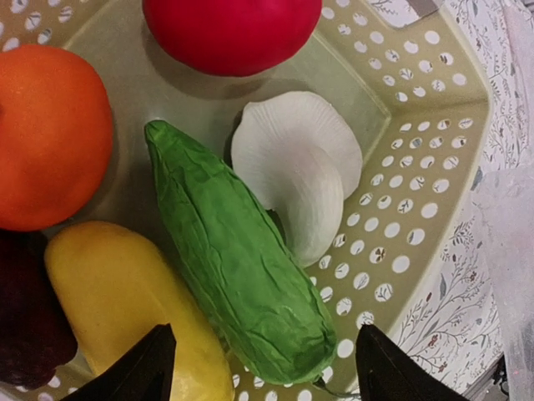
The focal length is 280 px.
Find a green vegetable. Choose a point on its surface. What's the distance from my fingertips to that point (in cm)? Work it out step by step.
Where the fingertips would meet: at (265, 340), depth ≈ 9.4 cm
Green vegetable: at (244, 277), depth ≈ 9.6 cm
Forward = object depth - fingertip depth = 9.6 - 9.4 = 0.2 cm
Right of the fingertips ≈ -0.7 cm
Down from the fingertips ≈ -2.4 cm
Straight-line distance = √(forward² + right² + down²) = √(0.2² + (-0.7)² + (-2.4)²) = 2.5 cm
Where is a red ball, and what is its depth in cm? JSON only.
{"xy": [227, 38], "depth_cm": 9.5}
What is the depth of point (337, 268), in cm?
14.5
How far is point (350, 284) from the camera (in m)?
0.13
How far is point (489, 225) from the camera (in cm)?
26.5
